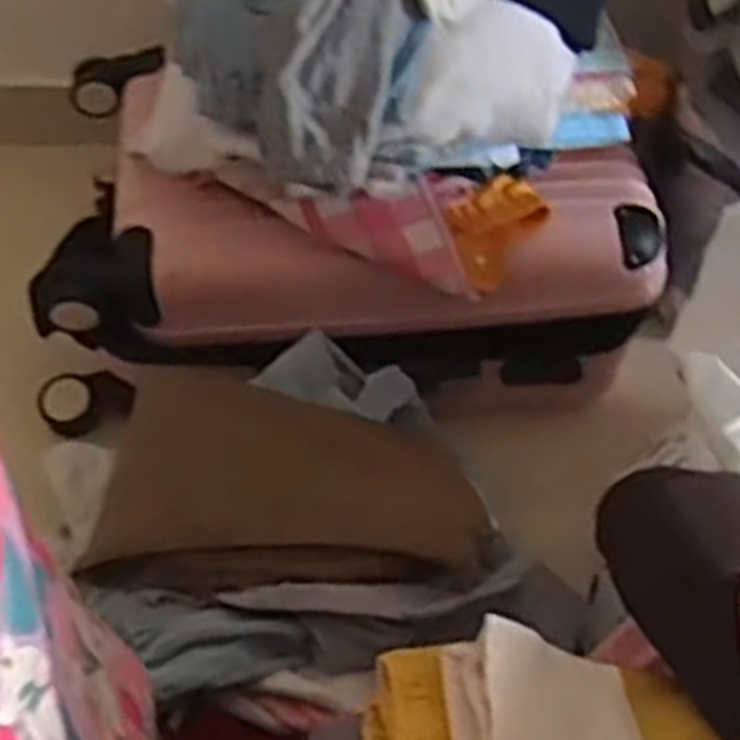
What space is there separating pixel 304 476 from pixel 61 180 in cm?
61.5

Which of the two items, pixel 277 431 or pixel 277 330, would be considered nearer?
pixel 277 431

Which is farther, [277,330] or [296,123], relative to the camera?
[277,330]

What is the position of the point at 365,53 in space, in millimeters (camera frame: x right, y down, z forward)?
(-3, -241, 854)

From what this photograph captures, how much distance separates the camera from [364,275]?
1.033 metres

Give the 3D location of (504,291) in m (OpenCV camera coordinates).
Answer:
(0.127, -0.075, 1.075)

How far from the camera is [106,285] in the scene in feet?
3.528

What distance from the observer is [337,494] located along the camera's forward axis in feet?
3.105

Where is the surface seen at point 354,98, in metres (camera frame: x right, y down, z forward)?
(-0.012, -0.207, 0.857)

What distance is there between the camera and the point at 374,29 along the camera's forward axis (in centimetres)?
85.8

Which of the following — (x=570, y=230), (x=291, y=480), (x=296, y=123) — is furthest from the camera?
(x=570, y=230)

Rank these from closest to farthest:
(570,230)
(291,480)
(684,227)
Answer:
(291,480) → (570,230) → (684,227)

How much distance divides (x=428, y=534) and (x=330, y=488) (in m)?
0.088

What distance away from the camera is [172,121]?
102.1cm

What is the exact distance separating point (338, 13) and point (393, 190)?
197mm

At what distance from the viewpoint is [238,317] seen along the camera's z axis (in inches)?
42.00

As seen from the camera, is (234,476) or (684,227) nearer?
(234,476)

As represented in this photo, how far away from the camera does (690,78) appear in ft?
3.734

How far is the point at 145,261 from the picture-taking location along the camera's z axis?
1.060 m

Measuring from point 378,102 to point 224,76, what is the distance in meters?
0.140

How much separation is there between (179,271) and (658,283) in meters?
0.466

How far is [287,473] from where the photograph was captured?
950 millimetres

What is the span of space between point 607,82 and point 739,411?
50.7 centimetres
